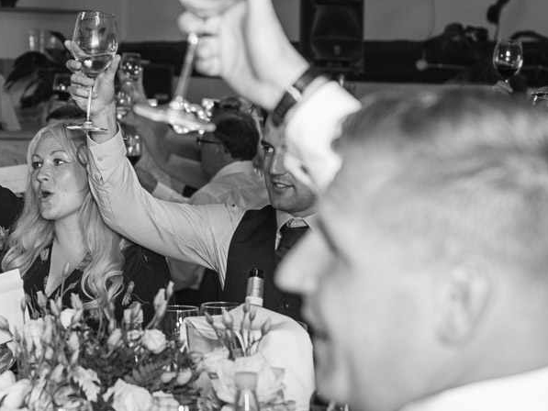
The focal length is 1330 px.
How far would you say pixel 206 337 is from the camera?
2.25 metres

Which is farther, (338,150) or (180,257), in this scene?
(180,257)

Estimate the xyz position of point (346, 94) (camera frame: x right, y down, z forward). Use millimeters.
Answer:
(77, -119, 1438)

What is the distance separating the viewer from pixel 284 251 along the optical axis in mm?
3192

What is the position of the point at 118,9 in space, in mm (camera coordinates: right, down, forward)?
(-1491, -1890, 12674)

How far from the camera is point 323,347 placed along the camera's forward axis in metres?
1.22

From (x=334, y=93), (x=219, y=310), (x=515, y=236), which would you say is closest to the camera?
(x=515, y=236)

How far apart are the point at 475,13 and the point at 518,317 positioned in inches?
398

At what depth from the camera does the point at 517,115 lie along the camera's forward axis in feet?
3.88

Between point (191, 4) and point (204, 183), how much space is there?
6221 millimetres

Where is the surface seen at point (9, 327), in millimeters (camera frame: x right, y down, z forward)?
(-407, 190, 2031)

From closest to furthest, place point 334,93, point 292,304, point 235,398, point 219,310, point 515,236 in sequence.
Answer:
point 515,236, point 334,93, point 235,398, point 219,310, point 292,304

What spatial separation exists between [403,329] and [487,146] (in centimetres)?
17

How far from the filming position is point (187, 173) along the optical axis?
7715mm

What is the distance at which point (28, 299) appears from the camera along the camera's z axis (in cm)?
245

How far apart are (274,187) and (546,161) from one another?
6.57 feet

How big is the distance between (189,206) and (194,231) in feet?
0.30

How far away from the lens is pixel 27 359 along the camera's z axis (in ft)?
6.19

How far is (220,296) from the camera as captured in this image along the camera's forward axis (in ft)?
12.4

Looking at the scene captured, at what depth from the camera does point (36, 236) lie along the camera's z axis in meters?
3.40

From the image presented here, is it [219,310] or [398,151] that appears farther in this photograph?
[219,310]

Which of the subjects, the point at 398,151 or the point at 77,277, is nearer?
the point at 398,151

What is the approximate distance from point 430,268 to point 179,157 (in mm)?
6944
